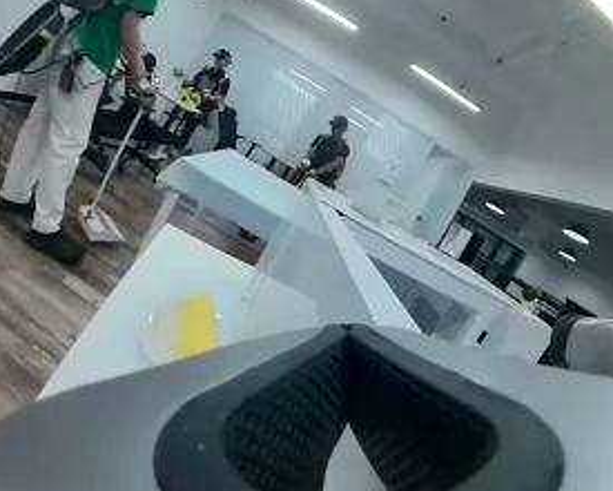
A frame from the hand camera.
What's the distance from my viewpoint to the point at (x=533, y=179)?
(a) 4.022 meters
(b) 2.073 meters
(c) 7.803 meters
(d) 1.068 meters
a
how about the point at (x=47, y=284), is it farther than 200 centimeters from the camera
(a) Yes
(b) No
b
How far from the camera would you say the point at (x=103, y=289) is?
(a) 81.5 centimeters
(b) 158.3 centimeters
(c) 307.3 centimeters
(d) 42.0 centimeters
b
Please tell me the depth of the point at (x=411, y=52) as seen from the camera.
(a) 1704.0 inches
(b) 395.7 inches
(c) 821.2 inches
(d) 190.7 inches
d
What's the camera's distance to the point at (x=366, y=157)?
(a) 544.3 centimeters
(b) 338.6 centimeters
a
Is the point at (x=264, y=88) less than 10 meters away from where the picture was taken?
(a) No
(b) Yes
b
